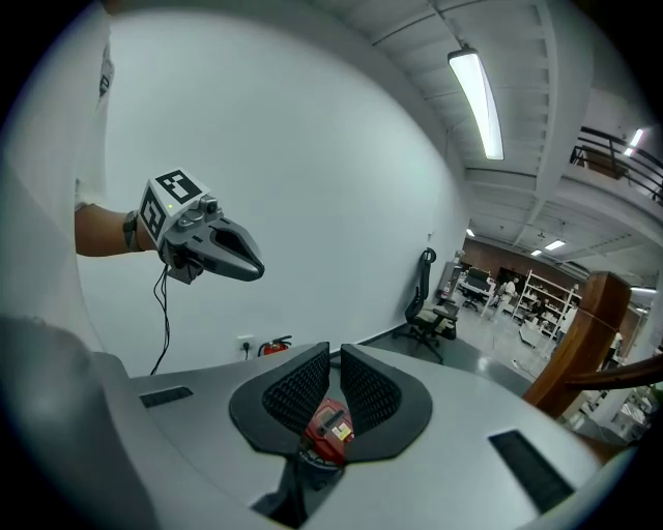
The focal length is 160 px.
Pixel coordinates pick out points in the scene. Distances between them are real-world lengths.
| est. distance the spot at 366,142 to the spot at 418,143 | 25.5 inches. |
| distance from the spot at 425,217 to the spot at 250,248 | 65.6 inches. |
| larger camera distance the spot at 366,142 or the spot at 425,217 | The spot at 425,217. |
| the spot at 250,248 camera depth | 8.3 inches. |
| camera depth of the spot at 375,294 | 52.3 inches. |
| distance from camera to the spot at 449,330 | 49.4 inches. |
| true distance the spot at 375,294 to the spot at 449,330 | 33.6 inches. |
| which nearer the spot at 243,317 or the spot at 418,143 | The spot at 243,317. |
